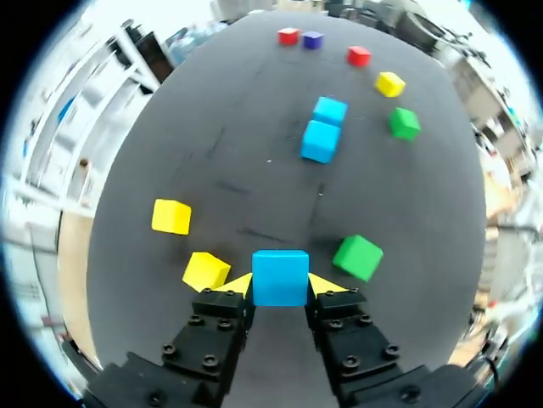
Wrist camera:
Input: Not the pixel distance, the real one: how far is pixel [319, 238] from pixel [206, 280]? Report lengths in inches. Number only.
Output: 4.3
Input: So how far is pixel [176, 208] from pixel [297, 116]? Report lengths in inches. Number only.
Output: 6.7
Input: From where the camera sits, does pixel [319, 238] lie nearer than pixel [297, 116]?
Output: Yes.
